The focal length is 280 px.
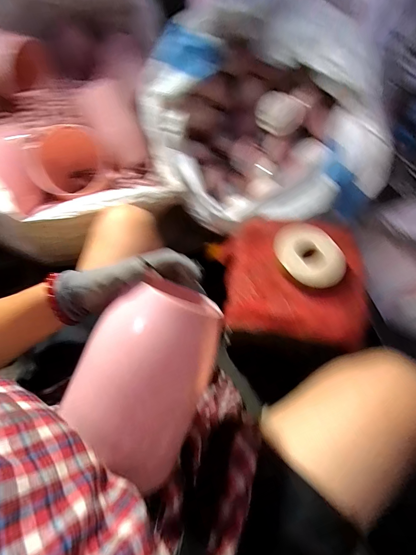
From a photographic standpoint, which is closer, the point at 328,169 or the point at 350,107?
the point at 350,107

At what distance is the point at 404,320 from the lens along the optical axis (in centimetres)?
79.3

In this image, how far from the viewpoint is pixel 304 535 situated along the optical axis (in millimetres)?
309

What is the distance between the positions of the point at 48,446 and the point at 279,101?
0.707 meters

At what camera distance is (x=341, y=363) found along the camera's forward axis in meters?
0.416

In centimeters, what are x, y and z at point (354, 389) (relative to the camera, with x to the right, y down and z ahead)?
(18.5, 14.1, 37.6)

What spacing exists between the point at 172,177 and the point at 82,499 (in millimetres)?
544

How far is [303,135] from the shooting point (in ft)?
2.120

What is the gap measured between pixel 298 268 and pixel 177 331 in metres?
0.276

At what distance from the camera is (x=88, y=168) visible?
754mm

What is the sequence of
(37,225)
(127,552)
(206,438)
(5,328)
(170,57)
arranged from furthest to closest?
(170,57) > (37,225) > (206,438) > (5,328) > (127,552)

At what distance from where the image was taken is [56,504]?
18.5cm

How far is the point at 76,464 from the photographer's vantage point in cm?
21.5

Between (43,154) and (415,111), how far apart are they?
1.422 meters

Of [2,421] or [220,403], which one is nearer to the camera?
[2,421]

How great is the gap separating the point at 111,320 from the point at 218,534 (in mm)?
235

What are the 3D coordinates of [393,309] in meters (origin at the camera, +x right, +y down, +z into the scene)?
(0.507, 0.086, 0.804)

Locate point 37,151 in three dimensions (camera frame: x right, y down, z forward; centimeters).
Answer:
(-40.9, -30.3, 64.8)

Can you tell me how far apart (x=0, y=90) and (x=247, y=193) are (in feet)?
2.350

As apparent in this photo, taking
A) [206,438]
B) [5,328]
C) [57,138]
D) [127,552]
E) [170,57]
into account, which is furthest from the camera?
[57,138]

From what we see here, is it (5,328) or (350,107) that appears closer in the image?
(5,328)

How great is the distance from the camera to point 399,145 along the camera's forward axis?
113.4 cm

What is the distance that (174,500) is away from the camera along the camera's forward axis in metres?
0.293
